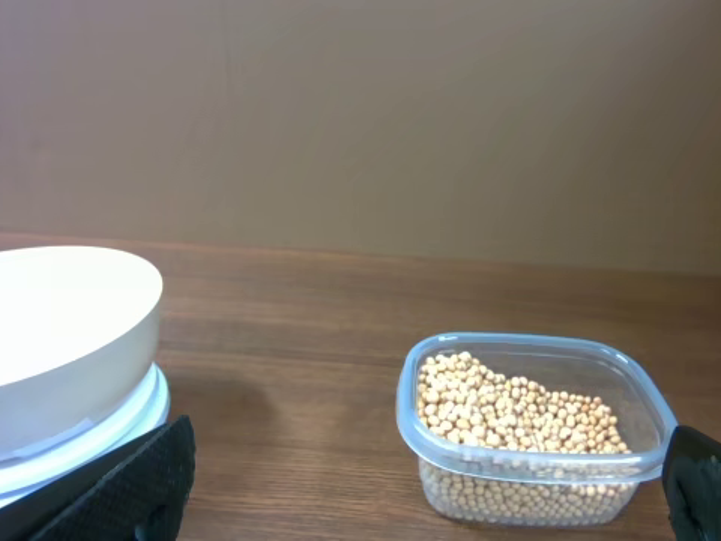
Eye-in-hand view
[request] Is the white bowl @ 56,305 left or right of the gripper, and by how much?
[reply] Left by 10.6 inches
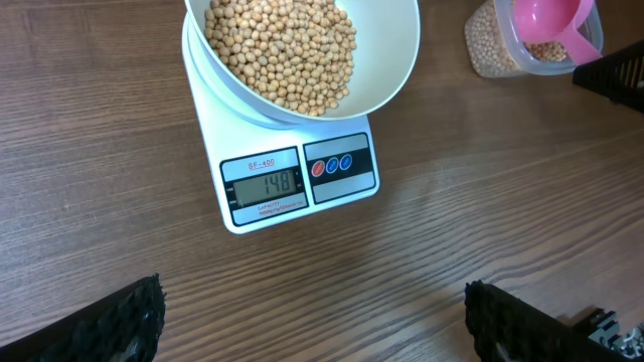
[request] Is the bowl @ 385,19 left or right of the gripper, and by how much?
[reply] Right by 2.0 inches
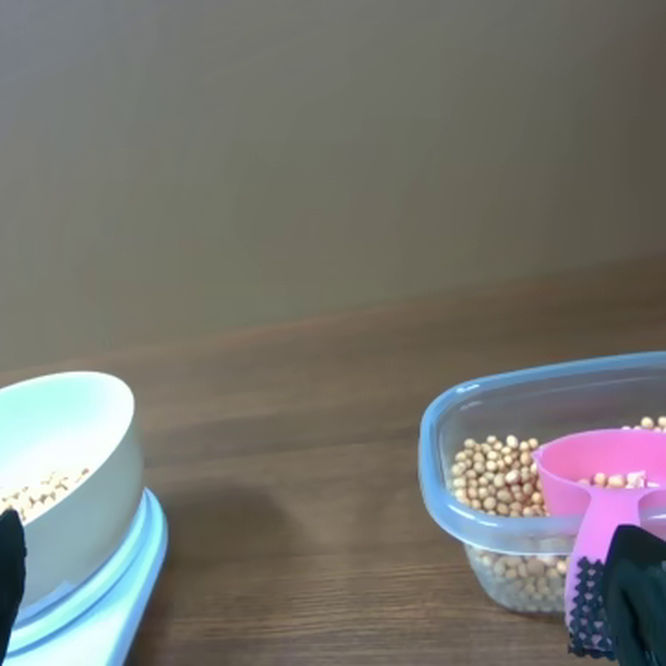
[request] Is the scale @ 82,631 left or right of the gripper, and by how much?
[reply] Left by 4.7 inches
